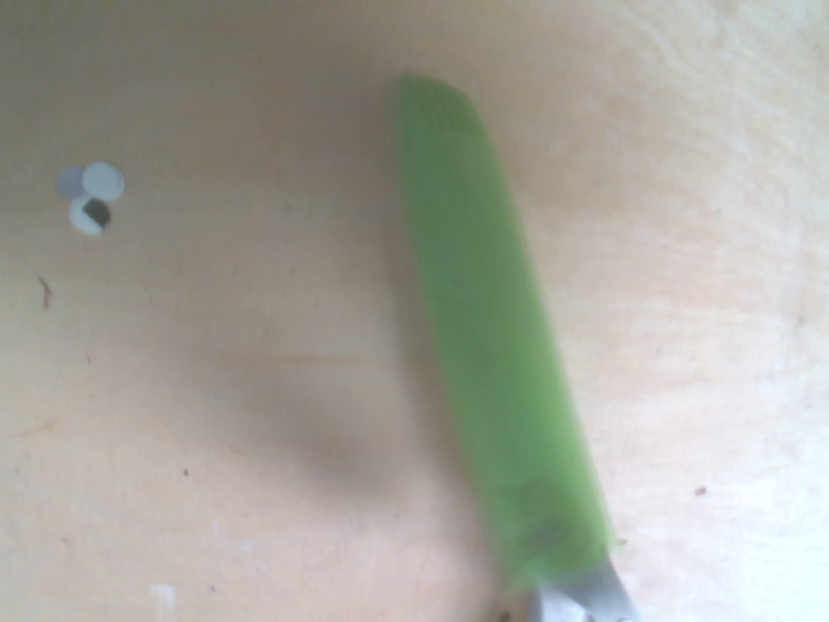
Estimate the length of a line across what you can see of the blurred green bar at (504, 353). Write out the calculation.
Real size ≈ 2.6 cm
Edge pixels: (443, 372), (552, 339)
Size in the image = √((552 - 443)² + (372 - 339)²) = 114 px
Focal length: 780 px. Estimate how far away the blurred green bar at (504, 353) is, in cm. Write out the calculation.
Depth = focal length × real size / size in the image = 780 × 2.6 / 114 = 17.8 cm
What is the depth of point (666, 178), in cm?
17.9
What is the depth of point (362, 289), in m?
0.181
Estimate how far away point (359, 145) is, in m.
0.178
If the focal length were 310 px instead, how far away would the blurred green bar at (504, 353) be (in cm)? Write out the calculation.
Depth = focal length × real size / size in the image = 310 × 2.6 / 114 = 7.1 cm
